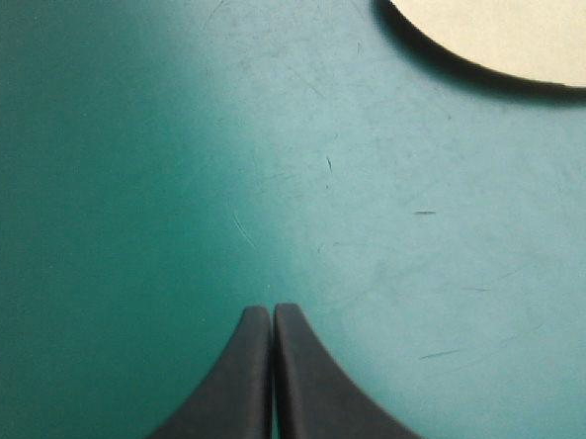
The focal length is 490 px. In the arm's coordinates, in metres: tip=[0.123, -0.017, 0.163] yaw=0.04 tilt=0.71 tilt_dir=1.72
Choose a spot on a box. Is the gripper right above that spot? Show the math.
Box: at (507, 41)
Going straight down, the gripper lands at: (291, 360)
Offset right in the image: about 0.114 m
Offset up in the image: about 0.150 m
Image right, in the arm's axes = (cos(yaw), sin(yaw)) = (cos(0.04), sin(0.04)) = (0.999, 0.040)
Image up, in the arm's axes = (-sin(yaw), cos(yaw)) = (-0.040, 0.999)
Move = offset right * image right + offset up * image up = 0.114 * (0.999, 0.040) + 0.150 * (-0.040, 0.999) = (0.108, 0.154) m
Goal = tip + move = (0.123, -0.017) + (0.108, 0.154) = (0.231, 0.137) m
Length of the move = sqrt(0.108^2 + 0.154^2) = 0.188 m
Lined up (within 0.02 m)? 0.188 >= 0.02, so no
